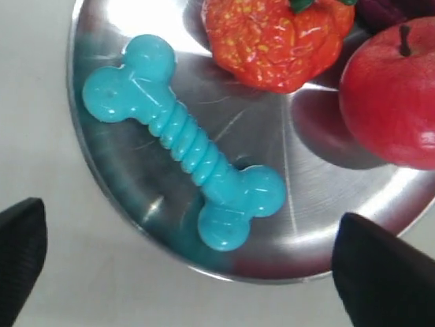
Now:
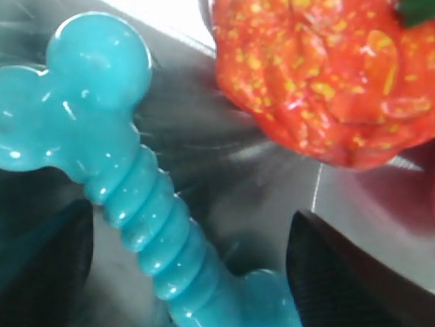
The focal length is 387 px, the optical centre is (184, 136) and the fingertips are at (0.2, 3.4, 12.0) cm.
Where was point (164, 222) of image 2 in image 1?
[193, 139]
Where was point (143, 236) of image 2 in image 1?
[183, 148]
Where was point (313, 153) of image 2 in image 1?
[266, 83]
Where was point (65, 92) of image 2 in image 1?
[134, 74]
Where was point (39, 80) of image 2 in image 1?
[120, 71]
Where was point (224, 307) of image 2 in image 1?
[230, 181]
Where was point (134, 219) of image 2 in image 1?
[177, 139]
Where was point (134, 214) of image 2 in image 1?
[177, 136]
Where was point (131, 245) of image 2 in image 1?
[177, 155]
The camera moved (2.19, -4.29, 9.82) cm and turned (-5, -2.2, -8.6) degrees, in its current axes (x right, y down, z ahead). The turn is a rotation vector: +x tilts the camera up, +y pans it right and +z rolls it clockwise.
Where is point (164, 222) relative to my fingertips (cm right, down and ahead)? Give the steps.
Same point in image 1: (193, 139)
Lens distortion: small
With the camera's turn undone = (193, 139) rotated by (5, 2.2, 8.6) degrees = (210, 108)
Parallax in y = 108 − 222 = -114 px
Pixels from centre = 108 − 136 = -28 px
Depth = (focal length × move down − pixels from centre × move ahead) ÷ parallax = (387 × (-4.29) − (-28) × 9.82) ÷ (-114) = (-1660.23 − (-274.96)) ÷ (-114) = -1385.27 ÷ (-114) = 12.2 cm
Right of the camera = (x − centre x) × depth ÷ focal length = (164 − 184) × 12.2 ÷ 387 = -0.6 cm
Down from the camera = (y − centre y) × depth ÷ focal length = (222 − 136) × 12.2 ÷ 387 = 2.7 cm
Offset = (right, down, depth) − fingertips = (-0.6, 2.7, 12.2) − (0.2, 3.4, 12.0) = (-0.8, -0.7, 0.2) cm
Between the fingers? yes
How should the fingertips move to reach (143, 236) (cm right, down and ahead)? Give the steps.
Same point in image 1: (183, 148)
Lens distortion: small
With the camera's turn undone = (183, 148) rotated by (5, 2.2, 8.6) degrees = (199, 115)
Parallax in y = 115 − 236 = -121 px
Pixels from centre = 115 − 136 = -21 px
Depth = (focal length × move down − pixels from centre × move ahead) ÷ parallax = (387 × (-4.29) − (-21) × 9.82) ÷ (-121) = (-1660.23 − (-206.22)) ÷ (-121) = -1454.01 ÷ (-121) = 12.0 cm
Right of the camera = (x − centre x) × depth ÷ focal length = (143 − 184) × 12.0 ÷ 387 = -1.3 cm
Down from the camera = (y − centre y) × depth ÷ focal length = (236 − 136) × 12.0 ÷ 387 = 3.1 cm
Offset = (right, down, depth) − fingertips = (-1.3, 3.1, 12.0) − (0.2, 3.4, 12.0) = (-1.5, -0.3, 0.0) cm
Between the fingers? yes
